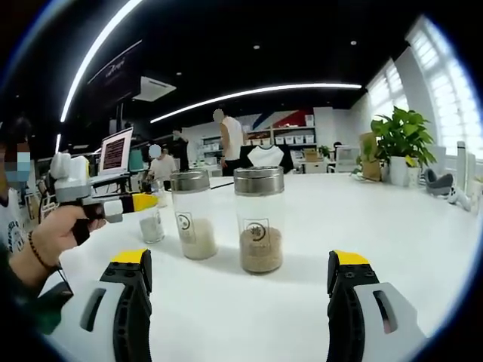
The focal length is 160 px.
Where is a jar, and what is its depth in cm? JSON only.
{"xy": [259, 185], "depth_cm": 14.5}
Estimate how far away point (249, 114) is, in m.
5.039
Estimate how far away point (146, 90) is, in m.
2.424
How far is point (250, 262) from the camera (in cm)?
16.2
